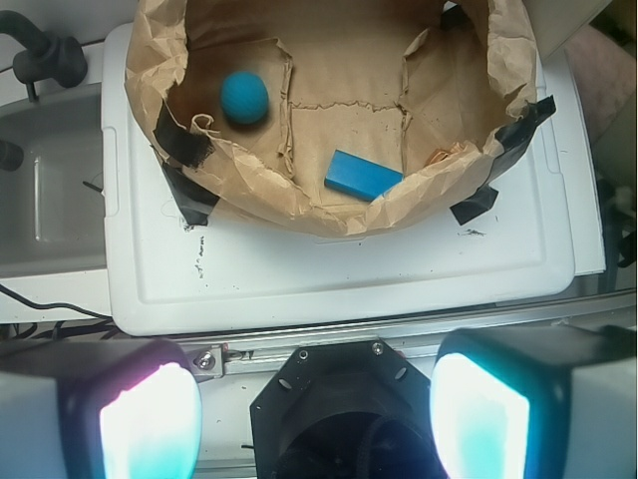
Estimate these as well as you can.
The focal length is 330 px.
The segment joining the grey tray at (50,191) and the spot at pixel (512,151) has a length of 45.3 cm.
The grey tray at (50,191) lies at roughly 36.6 cm from the camera.
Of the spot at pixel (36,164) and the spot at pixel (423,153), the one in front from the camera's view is the spot at pixel (423,153).
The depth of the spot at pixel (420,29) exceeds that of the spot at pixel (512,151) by 12.3 cm.
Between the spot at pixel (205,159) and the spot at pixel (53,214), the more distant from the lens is the spot at pixel (53,214).
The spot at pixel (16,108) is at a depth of 32.0 cm.
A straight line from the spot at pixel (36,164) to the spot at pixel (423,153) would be 43.1 cm long.
